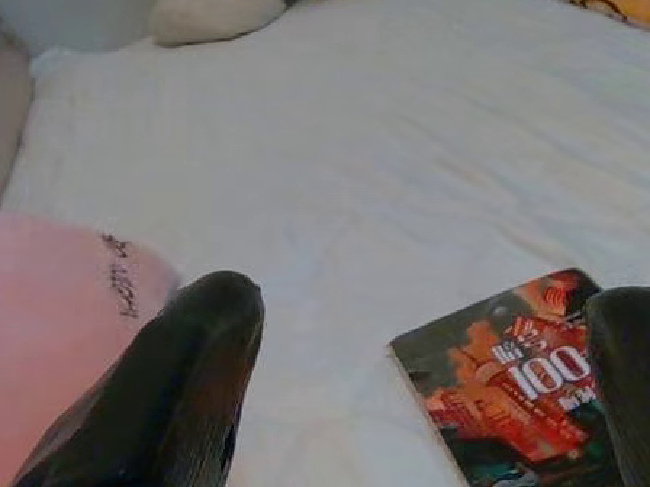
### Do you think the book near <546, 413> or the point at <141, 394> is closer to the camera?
the point at <141, 394>

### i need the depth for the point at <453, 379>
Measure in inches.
13.5 inches

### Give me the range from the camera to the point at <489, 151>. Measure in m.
0.548 meters

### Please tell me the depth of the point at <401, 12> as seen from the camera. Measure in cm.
89.9 centimeters

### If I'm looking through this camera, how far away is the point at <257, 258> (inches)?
19.3 inches

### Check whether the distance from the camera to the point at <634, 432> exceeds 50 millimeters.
yes

